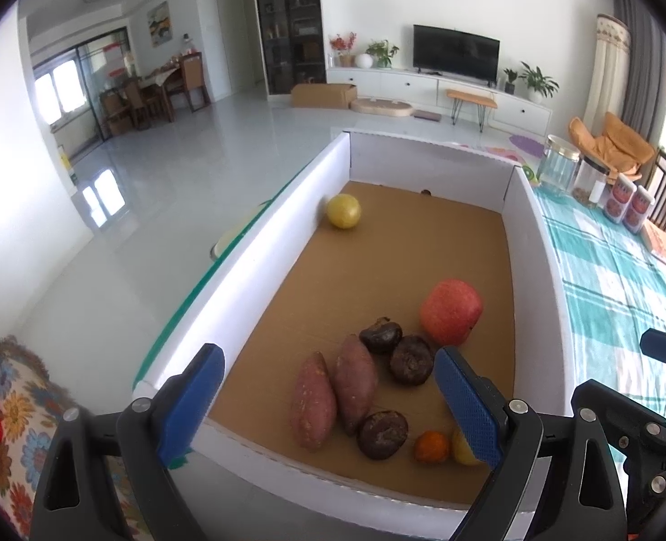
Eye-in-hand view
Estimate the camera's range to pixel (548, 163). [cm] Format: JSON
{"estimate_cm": 45.4}
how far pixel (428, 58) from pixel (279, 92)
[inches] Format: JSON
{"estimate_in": 67.9}
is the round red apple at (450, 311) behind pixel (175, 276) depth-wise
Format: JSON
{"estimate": false}
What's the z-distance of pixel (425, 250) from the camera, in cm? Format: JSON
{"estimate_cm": 36.0}
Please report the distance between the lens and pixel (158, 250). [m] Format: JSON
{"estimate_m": 1.261}
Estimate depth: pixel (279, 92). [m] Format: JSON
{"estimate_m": 2.767}
